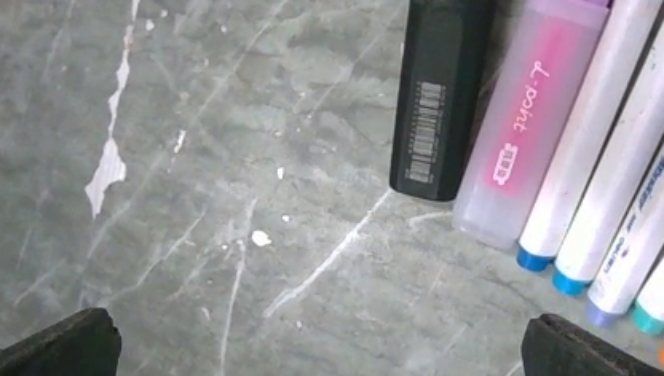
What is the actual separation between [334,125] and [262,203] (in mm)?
45

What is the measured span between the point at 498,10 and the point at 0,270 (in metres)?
0.277

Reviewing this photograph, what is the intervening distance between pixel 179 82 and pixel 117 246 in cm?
8.4

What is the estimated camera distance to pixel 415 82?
224 millimetres

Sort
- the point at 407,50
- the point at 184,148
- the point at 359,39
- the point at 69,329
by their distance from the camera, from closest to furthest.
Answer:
the point at 69,329 → the point at 407,50 → the point at 359,39 → the point at 184,148

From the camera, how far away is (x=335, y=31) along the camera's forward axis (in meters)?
0.249

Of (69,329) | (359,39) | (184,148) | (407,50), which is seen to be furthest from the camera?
(184,148)

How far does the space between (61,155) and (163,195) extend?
5.9 centimetres

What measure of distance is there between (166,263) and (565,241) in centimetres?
17.1

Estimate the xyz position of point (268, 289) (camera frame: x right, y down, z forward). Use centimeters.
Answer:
(-2.6, 4.1, 28.0)

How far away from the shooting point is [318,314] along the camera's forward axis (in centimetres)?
27.2

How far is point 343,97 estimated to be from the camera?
0.824 ft

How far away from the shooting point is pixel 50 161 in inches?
12.76

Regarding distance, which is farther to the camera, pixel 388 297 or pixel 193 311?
pixel 193 311

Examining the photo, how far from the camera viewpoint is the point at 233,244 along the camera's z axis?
0.934 feet

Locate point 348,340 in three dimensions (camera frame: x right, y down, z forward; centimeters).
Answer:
(0.7, 6.0, 26.7)

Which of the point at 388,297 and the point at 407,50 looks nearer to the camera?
the point at 407,50

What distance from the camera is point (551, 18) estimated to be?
203mm

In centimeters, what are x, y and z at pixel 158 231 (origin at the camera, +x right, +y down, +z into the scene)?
(-7.5, 1.9, 30.2)

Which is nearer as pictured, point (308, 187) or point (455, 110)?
point (455, 110)

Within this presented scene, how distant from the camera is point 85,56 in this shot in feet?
0.994

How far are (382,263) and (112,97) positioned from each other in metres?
0.138

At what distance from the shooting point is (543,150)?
0.211m
